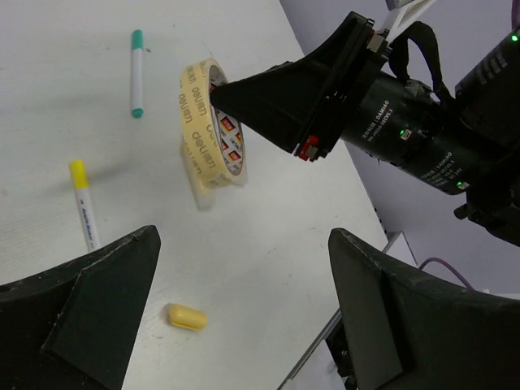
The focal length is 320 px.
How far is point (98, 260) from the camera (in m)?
0.10
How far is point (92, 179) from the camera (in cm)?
33.4
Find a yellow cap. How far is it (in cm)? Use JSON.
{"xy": [181, 316], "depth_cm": 34.0}
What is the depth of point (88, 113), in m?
0.35
